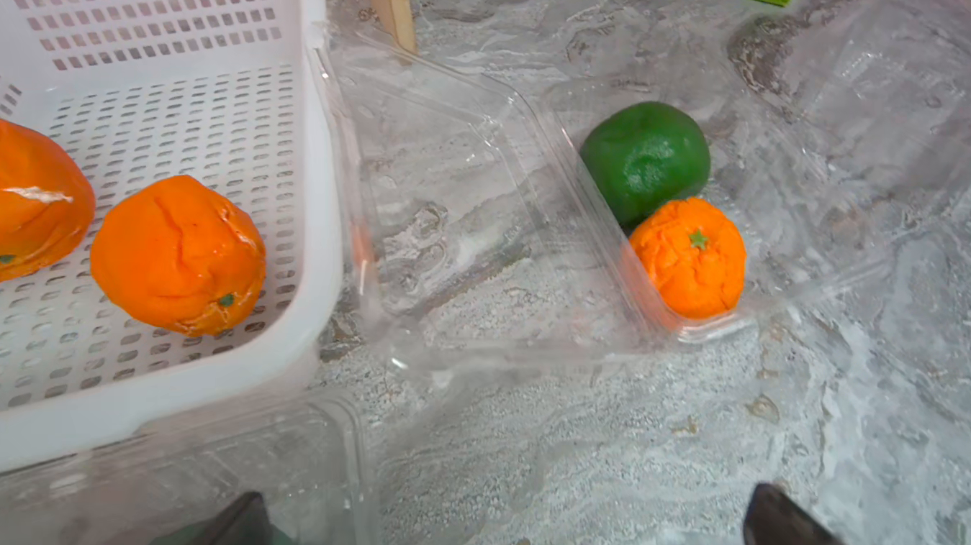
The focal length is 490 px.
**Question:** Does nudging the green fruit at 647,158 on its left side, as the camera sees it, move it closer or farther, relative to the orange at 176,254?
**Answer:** farther

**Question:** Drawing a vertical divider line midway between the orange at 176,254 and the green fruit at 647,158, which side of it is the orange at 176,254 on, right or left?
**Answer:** left

